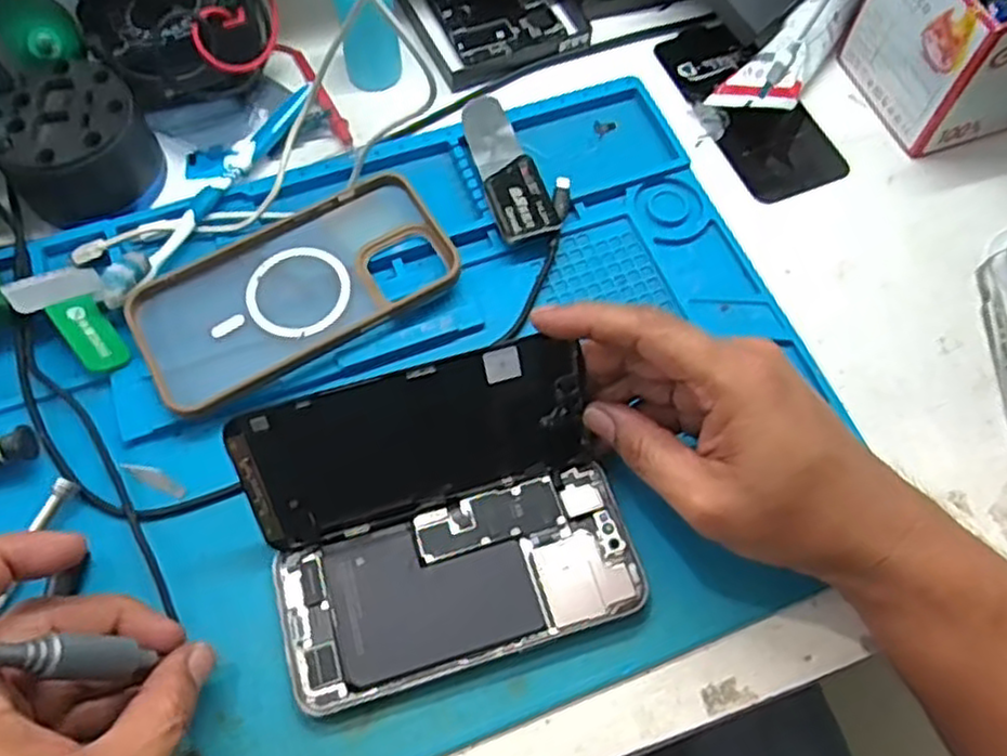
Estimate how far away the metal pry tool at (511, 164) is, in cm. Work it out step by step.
Edges: (483, 95), (536, 238)
Actual size across the line of sight ~ 9.0 cm
Size in the image = sqrt((536 - 483)**2 + (238 - 95)**2) = 153 px
Focal length ~ 760 px
Distance = focal length * actual size / size in the image = 760 * 9.0 / 153 = 44.7 cm
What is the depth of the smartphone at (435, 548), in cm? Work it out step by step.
Edges: (271, 570), (607, 476)
Actual size across the line of sight ~ 15.1 cm
Size in the image = sqrt((607 - 271)**2 + (570 - 476)**2) = 349 px
Distance = focal length * actual size / size in the image = 760 * 15.1 / 349 = 32.9 cm
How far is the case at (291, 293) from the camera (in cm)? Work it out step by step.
Edges: (145, 363), (437, 225)
Actual size across the line of sight ~ 17.3 cm
Size in the image = sqrt((437 - 145)**2 + (363 - 225)**2) = 323 px
Distance = focal length * actual size / size in the image = 760 * 17.3 / 323 = 40.7 cm
